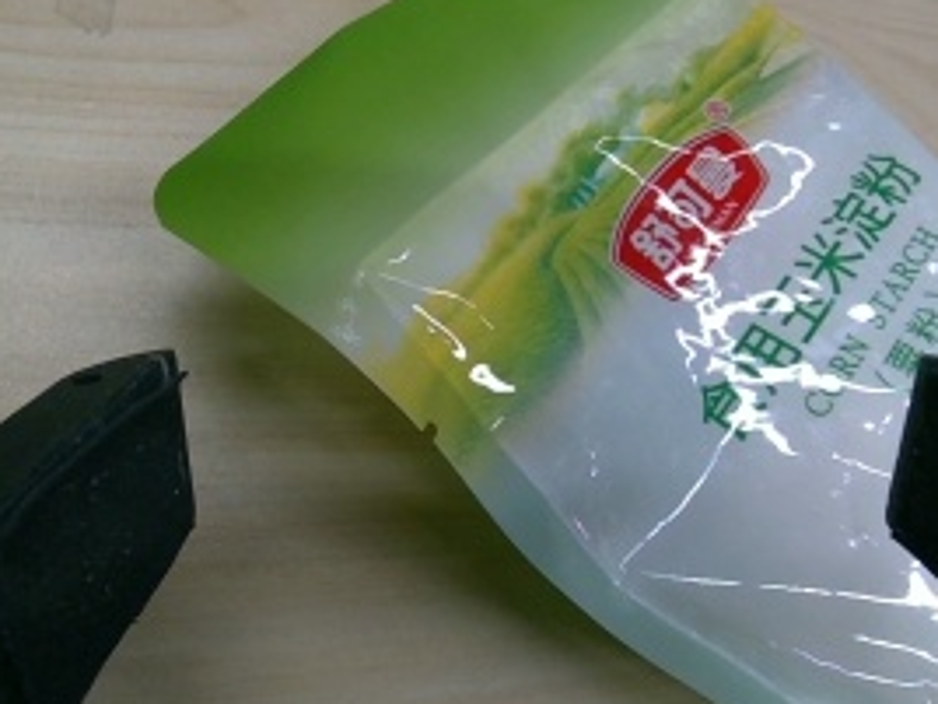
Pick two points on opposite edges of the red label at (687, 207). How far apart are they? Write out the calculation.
Real size: about 1.9 cm
Endpoints: (651, 180), (729, 239)
Apparent size = sqrt((729 - 651)^2 + (239 - 180)^2) = 98 px
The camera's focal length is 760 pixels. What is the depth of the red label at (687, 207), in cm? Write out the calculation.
Distance = focal length * real size / apparent size = 760 * 1.9 / 98 = 14.7 cm
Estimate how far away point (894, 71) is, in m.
0.215
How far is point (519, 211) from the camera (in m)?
0.129
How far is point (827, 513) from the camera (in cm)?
12.7
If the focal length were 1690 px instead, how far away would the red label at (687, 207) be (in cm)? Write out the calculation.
Distance = focal length * real size / apparent size = 1690 * 1.9 / 98 = 32.8 cm
